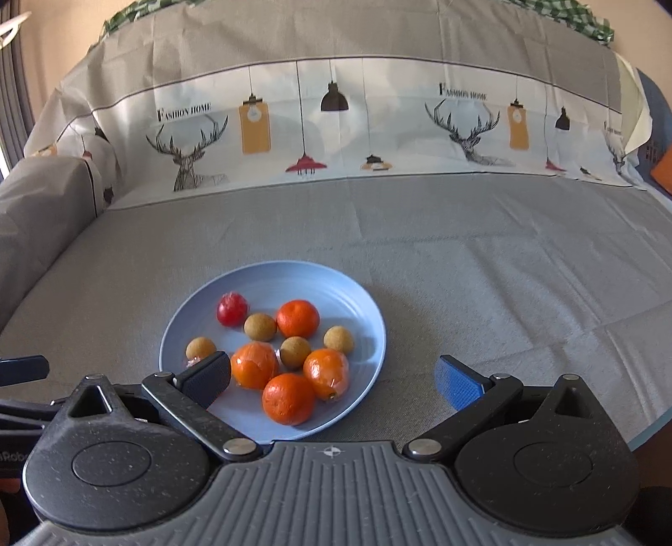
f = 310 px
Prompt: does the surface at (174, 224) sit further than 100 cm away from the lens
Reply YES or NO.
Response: NO.

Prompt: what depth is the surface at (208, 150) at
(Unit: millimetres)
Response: 589

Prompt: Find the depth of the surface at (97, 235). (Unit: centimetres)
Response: 45

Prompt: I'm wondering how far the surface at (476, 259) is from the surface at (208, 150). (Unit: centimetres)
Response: 56

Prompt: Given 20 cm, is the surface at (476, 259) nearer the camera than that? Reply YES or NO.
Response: NO.

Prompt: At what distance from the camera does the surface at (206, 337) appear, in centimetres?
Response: 26

